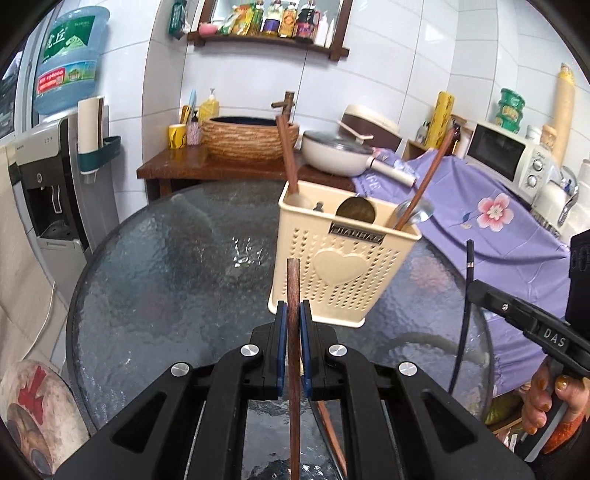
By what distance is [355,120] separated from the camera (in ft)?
2.810

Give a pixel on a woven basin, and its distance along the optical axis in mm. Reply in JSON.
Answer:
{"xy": [247, 137], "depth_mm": 655}

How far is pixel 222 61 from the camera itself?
30.04 inches

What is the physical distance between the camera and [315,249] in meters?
0.216

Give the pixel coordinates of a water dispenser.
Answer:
(48,177)

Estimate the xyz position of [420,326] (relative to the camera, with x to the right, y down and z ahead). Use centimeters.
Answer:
(19.9, 12.4, 30.3)

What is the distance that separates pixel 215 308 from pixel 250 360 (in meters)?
0.222

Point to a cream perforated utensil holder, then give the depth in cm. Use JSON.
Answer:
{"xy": [343, 259], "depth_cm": 21.9}

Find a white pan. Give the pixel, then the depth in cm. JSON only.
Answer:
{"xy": [336, 151], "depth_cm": 71.0}

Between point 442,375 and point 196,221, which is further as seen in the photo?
point 196,221

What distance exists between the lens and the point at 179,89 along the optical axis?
0.782m

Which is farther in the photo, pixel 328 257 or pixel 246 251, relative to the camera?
pixel 246 251

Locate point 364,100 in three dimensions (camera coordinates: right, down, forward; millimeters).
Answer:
(369, -780, 968)

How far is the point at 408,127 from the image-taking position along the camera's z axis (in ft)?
3.520

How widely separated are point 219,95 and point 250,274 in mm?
994

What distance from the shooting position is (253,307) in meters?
0.290

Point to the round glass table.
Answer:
(166, 281)

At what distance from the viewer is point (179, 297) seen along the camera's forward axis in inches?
10.82

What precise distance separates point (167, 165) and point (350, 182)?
2.169ft

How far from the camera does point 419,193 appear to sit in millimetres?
205

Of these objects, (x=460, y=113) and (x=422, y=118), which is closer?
(x=460, y=113)

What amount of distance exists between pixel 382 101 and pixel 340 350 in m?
1.310

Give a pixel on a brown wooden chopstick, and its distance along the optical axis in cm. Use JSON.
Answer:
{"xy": [294, 288], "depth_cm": 12.6}
